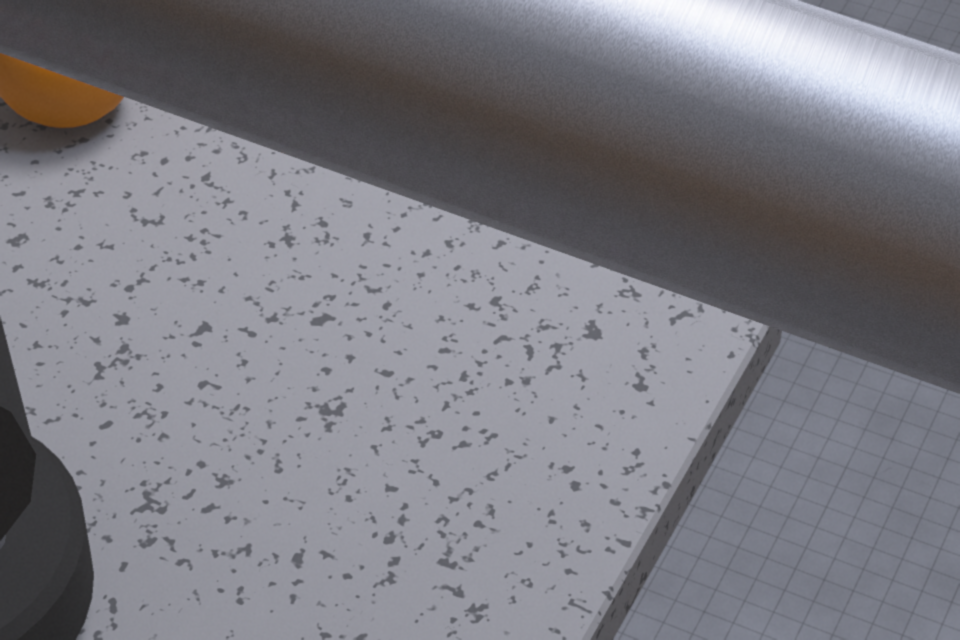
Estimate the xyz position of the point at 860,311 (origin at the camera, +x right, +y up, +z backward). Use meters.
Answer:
(0.077, 0.002, -0.430)

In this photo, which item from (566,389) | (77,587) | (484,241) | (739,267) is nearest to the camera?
(739,267)

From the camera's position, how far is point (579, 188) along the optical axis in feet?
1.426

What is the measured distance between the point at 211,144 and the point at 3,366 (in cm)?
27.7

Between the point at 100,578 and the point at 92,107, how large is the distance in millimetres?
228

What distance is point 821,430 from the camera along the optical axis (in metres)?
1.691

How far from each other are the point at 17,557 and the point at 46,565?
0.010 meters

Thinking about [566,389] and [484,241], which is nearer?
[566,389]

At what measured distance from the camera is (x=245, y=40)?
441 millimetres

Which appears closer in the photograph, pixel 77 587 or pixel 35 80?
pixel 77 587

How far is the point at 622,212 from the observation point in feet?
1.425

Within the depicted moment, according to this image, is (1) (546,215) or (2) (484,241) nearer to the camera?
(1) (546,215)

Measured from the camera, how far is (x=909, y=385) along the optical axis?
172.9 cm

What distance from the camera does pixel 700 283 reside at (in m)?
0.443

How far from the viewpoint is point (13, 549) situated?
2.204 ft

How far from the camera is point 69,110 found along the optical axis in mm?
852

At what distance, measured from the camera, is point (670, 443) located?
75.6 centimetres

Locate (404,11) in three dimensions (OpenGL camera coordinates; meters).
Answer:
(-0.015, 0.063, -0.433)

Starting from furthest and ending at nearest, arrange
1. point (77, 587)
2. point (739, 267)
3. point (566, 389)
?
1. point (566, 389)
2. point (77, 587)
3. point (739, 267)

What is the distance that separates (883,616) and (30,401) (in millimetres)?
934

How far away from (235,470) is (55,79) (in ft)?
0.642

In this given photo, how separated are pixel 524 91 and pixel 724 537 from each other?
1.212 meters

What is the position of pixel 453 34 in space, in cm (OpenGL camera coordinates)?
(-0.5, 5.8, -43.1)
